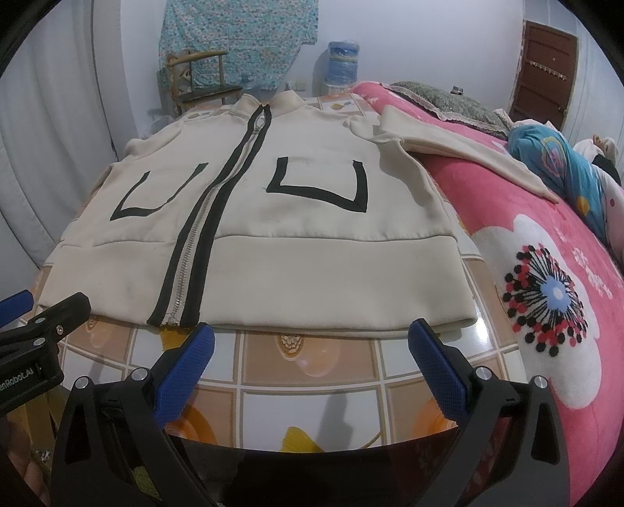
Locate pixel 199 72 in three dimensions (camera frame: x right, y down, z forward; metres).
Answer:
(-0.919, -1.548, 1.428)

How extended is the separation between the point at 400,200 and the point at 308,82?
202.9cm

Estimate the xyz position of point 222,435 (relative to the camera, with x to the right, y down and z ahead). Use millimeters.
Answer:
(-57, 119, 120)

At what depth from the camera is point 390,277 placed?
19.8 cm

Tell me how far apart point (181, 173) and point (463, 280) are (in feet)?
1.246

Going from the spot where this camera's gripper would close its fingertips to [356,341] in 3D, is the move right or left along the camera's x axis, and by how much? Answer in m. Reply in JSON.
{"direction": "right", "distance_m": 0.035}

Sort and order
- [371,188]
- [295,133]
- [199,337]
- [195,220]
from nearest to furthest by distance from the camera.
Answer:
[199,337] → [195,220] → [371,188] → [295,133]

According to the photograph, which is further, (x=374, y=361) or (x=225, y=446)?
(x=374, y=361)

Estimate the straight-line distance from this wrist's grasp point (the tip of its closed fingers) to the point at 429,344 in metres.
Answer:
0.065

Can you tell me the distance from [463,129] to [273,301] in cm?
69.9

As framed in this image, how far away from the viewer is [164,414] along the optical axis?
0.055 meters

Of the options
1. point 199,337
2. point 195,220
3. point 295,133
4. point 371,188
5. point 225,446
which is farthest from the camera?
point 295,133

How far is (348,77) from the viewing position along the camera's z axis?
4.934 feet

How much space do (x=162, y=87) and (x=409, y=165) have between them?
2225mm

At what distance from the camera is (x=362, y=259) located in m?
0.212

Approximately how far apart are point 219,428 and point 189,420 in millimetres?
23

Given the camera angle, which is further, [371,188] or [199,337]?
[371,188]

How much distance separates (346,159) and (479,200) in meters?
0.204

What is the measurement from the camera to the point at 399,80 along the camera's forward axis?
1565mm

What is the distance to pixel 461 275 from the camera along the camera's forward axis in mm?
178

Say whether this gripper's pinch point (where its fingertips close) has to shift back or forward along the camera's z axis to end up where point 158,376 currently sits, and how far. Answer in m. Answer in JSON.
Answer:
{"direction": "back", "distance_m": 0.065}

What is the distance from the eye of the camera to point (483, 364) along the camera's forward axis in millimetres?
134

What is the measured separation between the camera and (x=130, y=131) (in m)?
1.266

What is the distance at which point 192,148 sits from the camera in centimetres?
37.8

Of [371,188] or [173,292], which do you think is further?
[371,188]

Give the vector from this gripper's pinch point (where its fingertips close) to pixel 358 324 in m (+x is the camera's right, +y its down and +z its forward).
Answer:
(0.036, 0.014, 0.043)

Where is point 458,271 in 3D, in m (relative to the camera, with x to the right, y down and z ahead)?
(0.131, 0.012, 0.182)
